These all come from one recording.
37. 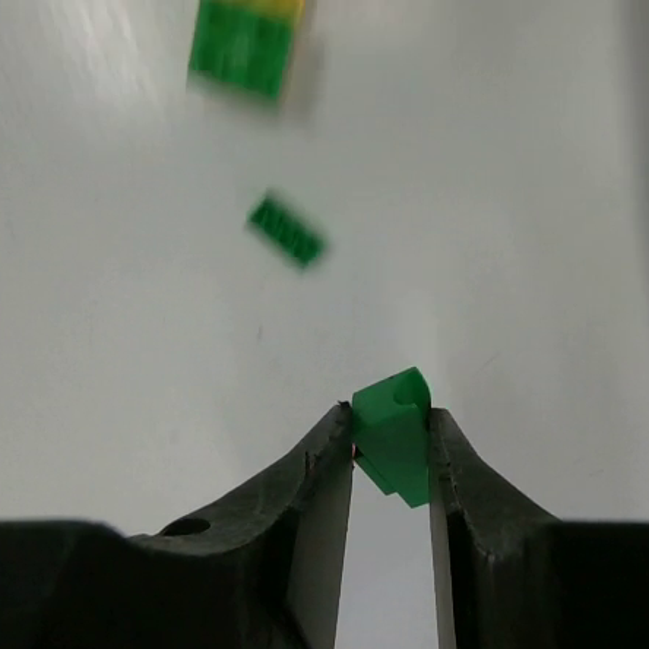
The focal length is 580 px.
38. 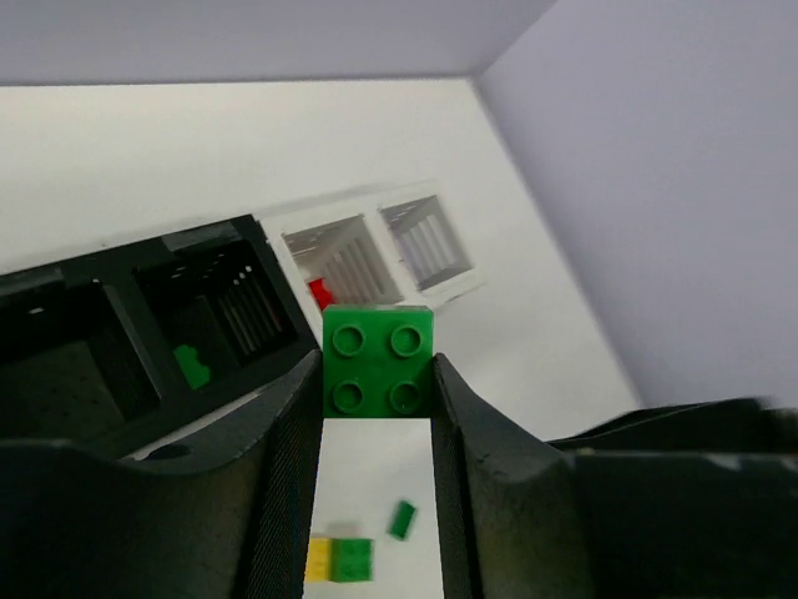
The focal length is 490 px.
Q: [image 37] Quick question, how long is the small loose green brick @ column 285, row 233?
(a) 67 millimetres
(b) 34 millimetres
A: b
